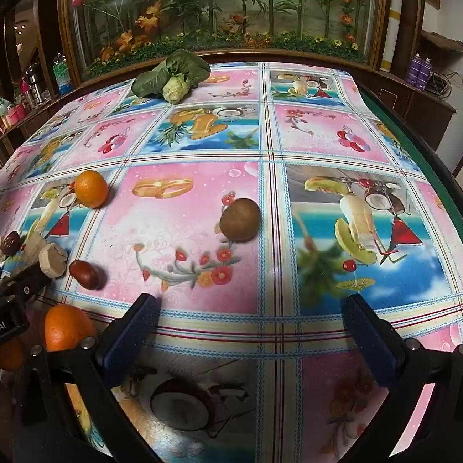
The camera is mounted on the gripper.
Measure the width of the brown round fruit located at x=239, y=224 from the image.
26 mm
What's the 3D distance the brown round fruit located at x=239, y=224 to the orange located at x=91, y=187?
120 mm
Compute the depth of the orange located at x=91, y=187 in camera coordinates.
133 mm
